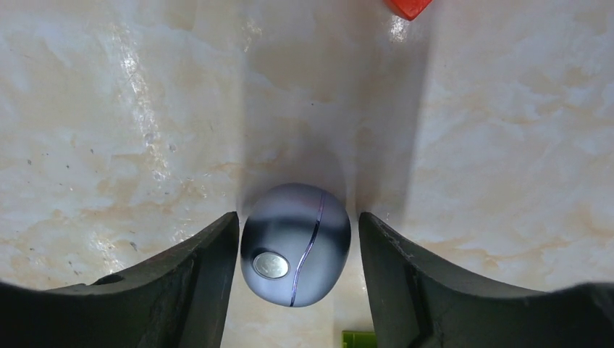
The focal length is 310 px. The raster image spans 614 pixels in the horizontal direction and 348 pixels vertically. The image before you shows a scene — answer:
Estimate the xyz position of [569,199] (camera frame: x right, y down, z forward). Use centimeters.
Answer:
(11.6, 1.0, 13.7)

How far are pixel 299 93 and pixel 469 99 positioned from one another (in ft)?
0.215

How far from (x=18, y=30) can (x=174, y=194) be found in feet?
0.286

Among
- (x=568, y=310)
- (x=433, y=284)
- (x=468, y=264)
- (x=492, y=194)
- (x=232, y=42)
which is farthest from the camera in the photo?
(x=468, y=264)

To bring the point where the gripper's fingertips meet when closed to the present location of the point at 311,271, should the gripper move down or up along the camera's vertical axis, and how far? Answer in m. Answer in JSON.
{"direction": "down", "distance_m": 0.020}

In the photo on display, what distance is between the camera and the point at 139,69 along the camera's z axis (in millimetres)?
124

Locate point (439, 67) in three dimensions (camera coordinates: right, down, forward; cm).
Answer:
(4.9, -4.0, 11.4)

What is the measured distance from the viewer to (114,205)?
16.1cm

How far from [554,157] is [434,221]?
5.5 centimetres

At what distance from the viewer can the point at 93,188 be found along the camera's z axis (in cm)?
15.7

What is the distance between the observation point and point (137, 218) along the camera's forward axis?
164mm

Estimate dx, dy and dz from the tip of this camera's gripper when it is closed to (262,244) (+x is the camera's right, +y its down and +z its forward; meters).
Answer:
(-0.015, 0.008, -0.019)

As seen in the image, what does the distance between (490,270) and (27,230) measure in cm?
25.6

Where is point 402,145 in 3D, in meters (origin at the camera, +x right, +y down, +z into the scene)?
(0.040, -0.013, 0.131)

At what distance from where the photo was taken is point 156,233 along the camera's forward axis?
16.9cm

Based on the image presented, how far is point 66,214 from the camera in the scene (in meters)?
0.168

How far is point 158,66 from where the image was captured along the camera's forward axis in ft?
0.403

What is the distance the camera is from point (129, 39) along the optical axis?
119 mm

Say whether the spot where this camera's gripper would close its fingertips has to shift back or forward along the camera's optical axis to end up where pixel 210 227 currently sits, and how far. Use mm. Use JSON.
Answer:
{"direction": "back", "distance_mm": 30}

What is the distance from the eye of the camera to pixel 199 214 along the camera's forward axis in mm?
159

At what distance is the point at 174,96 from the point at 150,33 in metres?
0.024

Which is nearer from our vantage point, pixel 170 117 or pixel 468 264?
pixel 170 117

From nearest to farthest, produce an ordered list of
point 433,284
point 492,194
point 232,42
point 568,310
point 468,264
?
point 568,310, point 433,284, point 232,42, point 492,194, point 468,264

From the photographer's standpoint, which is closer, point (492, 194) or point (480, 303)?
point (480, 303)

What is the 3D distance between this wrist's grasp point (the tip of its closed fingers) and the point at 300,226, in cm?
2.2

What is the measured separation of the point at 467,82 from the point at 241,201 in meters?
0.110

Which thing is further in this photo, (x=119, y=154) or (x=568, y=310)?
(x=119, y=154)
